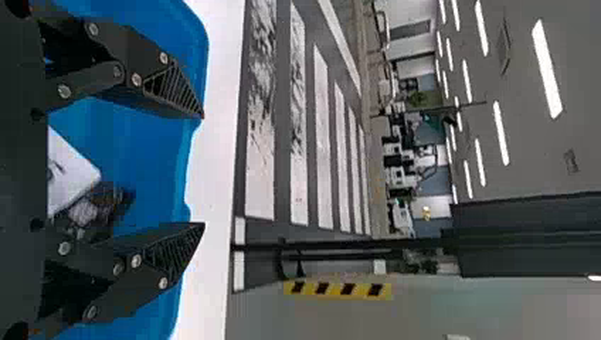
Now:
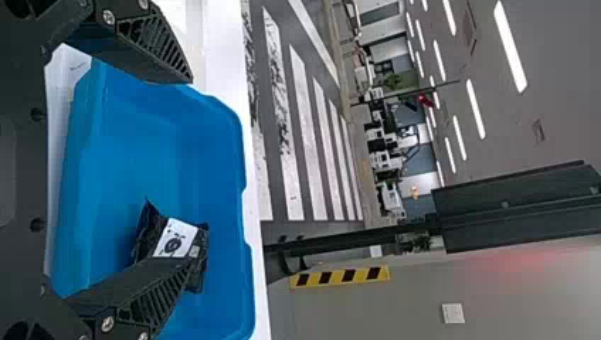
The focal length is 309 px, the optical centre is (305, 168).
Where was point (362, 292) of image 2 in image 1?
[360, 308]
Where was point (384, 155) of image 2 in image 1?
[399, 171]
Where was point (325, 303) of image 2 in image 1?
[318, 316]
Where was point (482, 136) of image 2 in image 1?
[505, 162]
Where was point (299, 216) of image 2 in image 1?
[303, 220]
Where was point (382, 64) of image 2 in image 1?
[406, 81]
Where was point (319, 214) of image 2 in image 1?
[325, 221]
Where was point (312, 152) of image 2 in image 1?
[325, 156]
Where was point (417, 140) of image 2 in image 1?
[435, 161]
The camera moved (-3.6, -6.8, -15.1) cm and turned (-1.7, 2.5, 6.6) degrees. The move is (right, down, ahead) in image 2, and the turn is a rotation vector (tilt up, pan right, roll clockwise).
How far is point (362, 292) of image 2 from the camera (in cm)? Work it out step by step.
In image 1: (360, 308)
Lens distortion: small
Corrected for the turn = (360, 308) rotated by (1.7, -2.5, -6.6) degrees = (360, 290)
Shift in x = 360 - 362 = -2 px, too small to triangulate
Depth ~ 231.2 cm
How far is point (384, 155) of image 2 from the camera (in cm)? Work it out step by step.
In image 1: (399, 171)
Lens distortion: small
Corrected for the turn = (399, 171) rotated by (1.7, -2.5, -6.6) degrees = (384, 152)
Shift in y = 152 - 155 = -3 px, too small to triangulate
Depth ~ 939.0 cm
